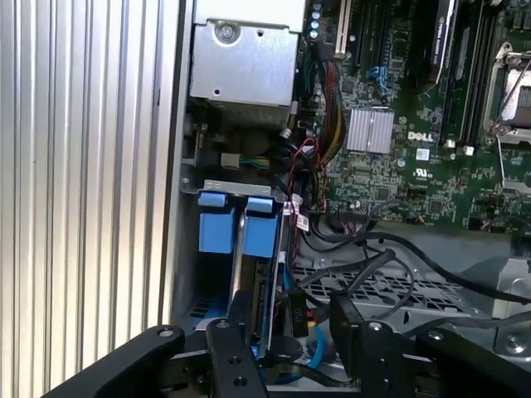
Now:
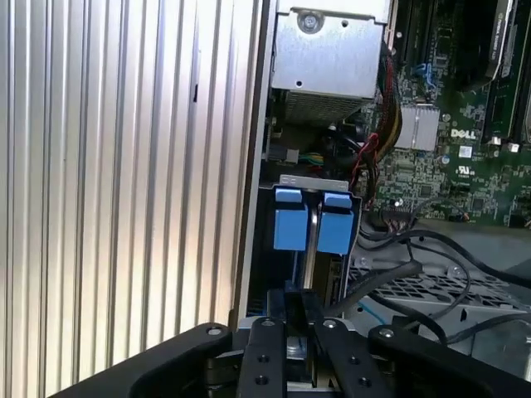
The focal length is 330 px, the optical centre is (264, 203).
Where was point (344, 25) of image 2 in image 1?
[260, 34]
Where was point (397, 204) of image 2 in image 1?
[352, 206]
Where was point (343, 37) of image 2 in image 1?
[258, 46]
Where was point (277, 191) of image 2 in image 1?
[202, 195]
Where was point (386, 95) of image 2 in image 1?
[328, 100]
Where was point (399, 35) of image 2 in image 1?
[352, 38]
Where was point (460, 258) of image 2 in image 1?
[418, 260]
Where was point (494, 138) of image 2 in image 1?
[449, 141]
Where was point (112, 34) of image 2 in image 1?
[77, 40]
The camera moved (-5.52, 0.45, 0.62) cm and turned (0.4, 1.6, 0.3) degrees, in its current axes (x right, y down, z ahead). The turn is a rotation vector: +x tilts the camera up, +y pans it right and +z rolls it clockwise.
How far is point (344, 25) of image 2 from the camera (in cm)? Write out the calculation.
Match in image 1: (260, 34)
Lens distortion: small
Without the rotation = (260, 34) rotated by (-0.4, -1.6, -0.3) degrees = (250, 37)
Parallax in x = 250 - 344 = -94 px
Pixels from centre = 250 - 264 = -14 px
Depth = (focal length · move right - pixels from centre · move ahead) / parallax = (330 · (-5.52) - (-14) · 0.62) / (-94) = (-1821.6 - (-8.68)) / (-94) = -1812.92 / (-94) = 19.3 cm
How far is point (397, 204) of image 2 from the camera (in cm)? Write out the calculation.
Match in image 1: (352, 206)
Lens distortion: small
Without the rotation = (352, 206) rotated by (-0.4, -1.6, -0.3) degrees = (342, 208)
Parallax in x = 342 - 397 = -55 px
Pixels from centre = 342 - 264 = 78 px
Depth = (focal length · move right - pixels from centre · move ahead) / parallax = (330 · (-5.52) - 78 · 0.62) / (-55) = (-1821.6 - 48.36) / (-55) = -1869.96 / (-55) = 34.0 cm
